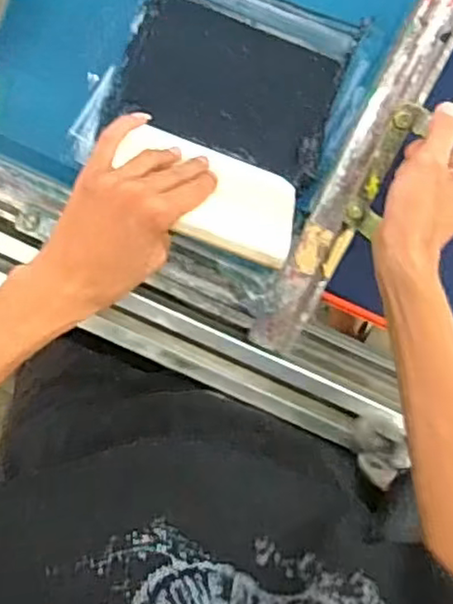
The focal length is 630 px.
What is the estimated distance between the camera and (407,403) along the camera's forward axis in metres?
0.472

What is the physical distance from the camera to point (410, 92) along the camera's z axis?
0.491m

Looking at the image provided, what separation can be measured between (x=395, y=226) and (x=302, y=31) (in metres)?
0.184

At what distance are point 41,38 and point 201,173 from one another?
0.639 ft

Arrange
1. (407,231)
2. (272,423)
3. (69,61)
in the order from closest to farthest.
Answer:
1. (407,231)
2. (69,61)
3. (272,423)

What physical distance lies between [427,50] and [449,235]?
14.9 centimetres

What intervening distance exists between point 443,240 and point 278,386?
222 millimetres

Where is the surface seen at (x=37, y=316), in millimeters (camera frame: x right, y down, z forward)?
(-123, 6, 417)

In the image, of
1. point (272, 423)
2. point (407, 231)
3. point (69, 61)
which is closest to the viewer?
point (407, 231)

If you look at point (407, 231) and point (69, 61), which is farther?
point (69, 61)

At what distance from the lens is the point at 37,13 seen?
0.494m

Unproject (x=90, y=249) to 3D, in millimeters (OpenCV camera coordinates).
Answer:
(-91, -38, 422)

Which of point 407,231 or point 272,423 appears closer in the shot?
point 407,231

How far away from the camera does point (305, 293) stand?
1.883 ft

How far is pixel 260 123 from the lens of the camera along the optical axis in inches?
20.93

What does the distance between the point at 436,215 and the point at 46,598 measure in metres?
0.332

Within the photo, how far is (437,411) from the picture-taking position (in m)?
0.455

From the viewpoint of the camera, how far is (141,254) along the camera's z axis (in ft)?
1.434

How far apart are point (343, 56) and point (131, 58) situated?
182 millimetres

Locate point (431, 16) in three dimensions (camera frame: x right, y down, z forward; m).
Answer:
(0.163, -0.224, 0.464)

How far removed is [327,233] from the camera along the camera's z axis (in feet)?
1.792

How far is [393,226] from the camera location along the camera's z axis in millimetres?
460

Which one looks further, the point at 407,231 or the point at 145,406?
the point at 145,406
